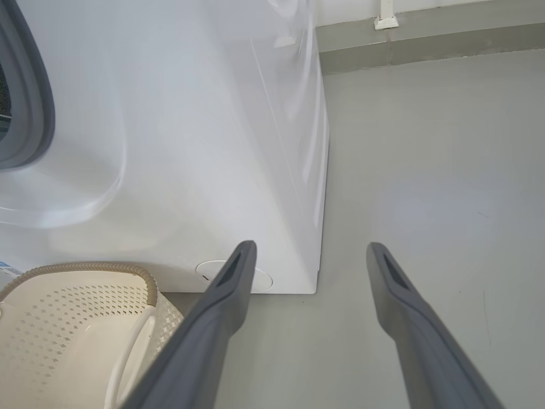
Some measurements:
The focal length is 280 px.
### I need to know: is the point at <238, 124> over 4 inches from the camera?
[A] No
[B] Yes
[B] Yes

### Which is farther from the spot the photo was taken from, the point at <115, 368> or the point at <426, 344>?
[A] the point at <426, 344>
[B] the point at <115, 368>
[B] the point at <115, 368>

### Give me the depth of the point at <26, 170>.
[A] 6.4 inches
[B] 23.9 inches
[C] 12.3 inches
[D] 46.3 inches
[C] 12.3 inches

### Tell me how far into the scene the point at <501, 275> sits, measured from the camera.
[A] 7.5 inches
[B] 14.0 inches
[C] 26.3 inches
[B] 14.0 inches

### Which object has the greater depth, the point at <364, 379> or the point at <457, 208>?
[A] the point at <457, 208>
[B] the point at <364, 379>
[A] the point at <457, 208>

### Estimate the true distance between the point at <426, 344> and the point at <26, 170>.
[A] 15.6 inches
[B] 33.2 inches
[A] 15.6 inches

